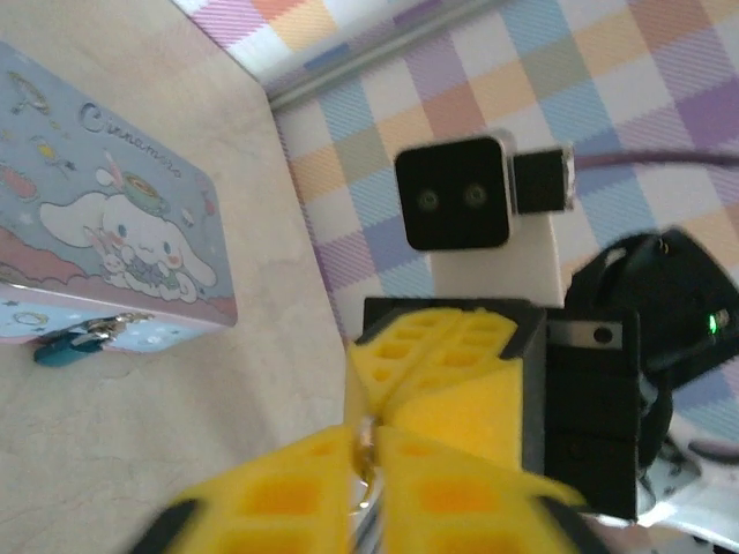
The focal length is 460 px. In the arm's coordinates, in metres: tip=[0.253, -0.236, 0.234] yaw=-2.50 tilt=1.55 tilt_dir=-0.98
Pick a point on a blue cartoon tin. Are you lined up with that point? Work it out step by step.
Blue cartoon tin: pixel (104, 248)
Where the gripper would land if lowered straight down: (366, 450)
Error right in the image ≈ -0.036 m
Error up in the image ≈ 0.148 m
Image right, in the arm's axes = (cos(yaw), sin(yaw)) = (cos(-2.50), sin(-2.50)) = (-0.801, -0.598)
Image up, in the arm's axes = (-sin(yaw), cos(yaw)) = (0.598, -0.801)
Move = error right * image right + error up * image up = -0.036 * (-0.801, -0.598) + 0.148 * (0.598, -0.801) = (0.117, -0.097) m
Target = tip + move = (0.253, -0.236) + (0.117, -0.097) = (0.370, -0.333) m
Length of the move = sqrt(0.117^2 + (-0.097)^2) = 0.152 m
Lined up (within 0.02 m)? 0.152 >= 0.02, so no
